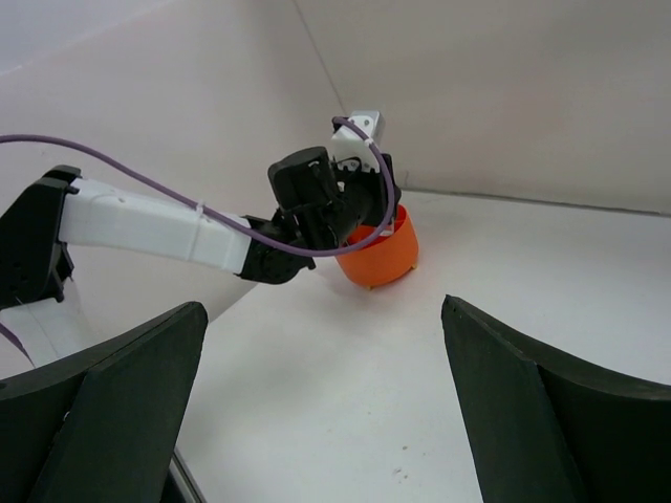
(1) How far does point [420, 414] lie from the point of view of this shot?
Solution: 499 mm
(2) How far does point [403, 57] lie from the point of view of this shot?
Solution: 789 mm
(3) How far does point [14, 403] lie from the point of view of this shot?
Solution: 63 mm
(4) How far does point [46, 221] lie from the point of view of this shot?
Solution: 372 mm
